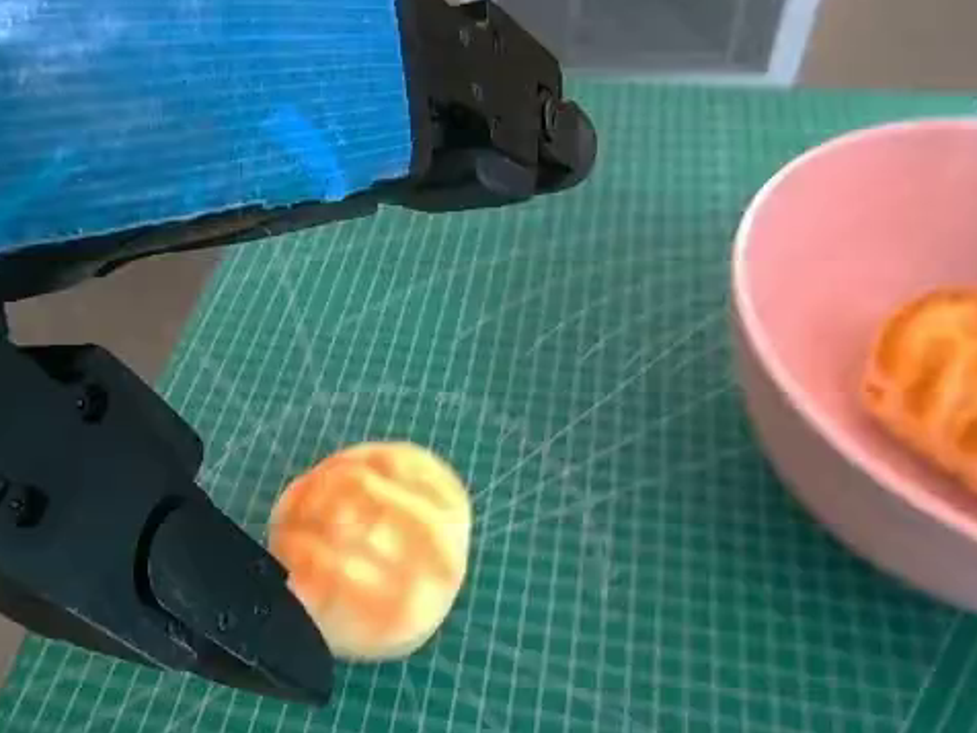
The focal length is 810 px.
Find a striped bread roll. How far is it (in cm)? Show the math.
Pixel: (372, 526)
Edge pixels: (327, 458), (436, 627)
Apparent size = sqrt((436 - 327)**2 + (627 - 458)**2) = 201 px
Real size ~ 7.2 cm
Distance from the camera = focal length * real size / apparent size = 810 * 7.2 / 201 = 29.0 cm
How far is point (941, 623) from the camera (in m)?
0.283
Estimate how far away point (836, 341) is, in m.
0.339
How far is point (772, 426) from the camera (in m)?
0.263
